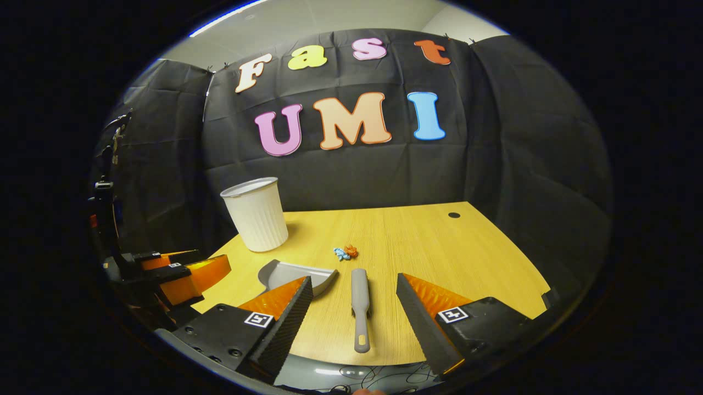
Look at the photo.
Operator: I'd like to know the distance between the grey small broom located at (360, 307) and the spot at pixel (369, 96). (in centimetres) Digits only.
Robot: 94
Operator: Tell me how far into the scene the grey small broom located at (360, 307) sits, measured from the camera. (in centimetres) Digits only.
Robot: 29
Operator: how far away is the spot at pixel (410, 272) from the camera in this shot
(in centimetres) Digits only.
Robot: 44
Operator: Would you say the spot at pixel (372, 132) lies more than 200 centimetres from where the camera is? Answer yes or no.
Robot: no
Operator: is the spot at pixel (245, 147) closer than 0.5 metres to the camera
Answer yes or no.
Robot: no
